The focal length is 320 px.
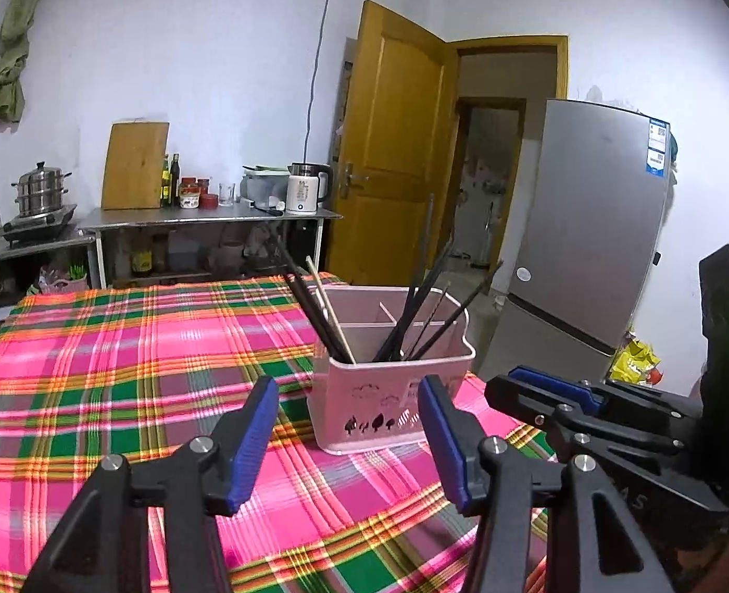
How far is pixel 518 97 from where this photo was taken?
2345 millimetres

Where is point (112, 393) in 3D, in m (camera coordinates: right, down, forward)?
(-0.292, 0.113, 0.276)

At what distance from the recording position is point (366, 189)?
1.656 meters

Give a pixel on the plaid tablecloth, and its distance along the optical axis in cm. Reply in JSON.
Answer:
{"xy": [116, 388], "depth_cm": 28.4}

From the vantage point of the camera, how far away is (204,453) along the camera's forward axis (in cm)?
6.9

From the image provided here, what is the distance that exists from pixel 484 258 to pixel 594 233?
3.170 m

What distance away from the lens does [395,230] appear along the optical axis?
191.7cm

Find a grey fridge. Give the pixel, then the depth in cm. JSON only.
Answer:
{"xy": [590, 232], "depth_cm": 84.6}

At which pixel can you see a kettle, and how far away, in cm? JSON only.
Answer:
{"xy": [305, 195], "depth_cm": 136.1}

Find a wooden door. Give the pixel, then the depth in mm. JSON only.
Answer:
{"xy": [393, 149], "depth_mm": 1658}

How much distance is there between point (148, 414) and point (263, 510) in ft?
0.553

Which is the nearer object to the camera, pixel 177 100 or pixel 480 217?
pixel 177 100

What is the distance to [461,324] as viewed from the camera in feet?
1.071

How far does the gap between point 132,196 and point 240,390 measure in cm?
140.0

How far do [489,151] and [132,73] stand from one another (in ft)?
11.348

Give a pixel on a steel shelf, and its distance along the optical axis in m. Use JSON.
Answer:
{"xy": [205, 216], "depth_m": 1.174}

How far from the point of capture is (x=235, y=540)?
0.180 metres

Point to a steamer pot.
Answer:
[40,191]

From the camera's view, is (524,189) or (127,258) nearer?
(127,258)

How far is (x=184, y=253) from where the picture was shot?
140.5 centimetres

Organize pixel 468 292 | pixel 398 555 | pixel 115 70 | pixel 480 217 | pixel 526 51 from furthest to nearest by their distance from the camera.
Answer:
pixel 480 217 > pixel 468 292 > pixel 526 51 > pixel 115 70 > pixel 398 555

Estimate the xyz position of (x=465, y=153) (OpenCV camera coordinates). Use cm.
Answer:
(113.9, -158.1, 320.8)

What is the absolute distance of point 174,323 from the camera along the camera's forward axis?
0.441 metres
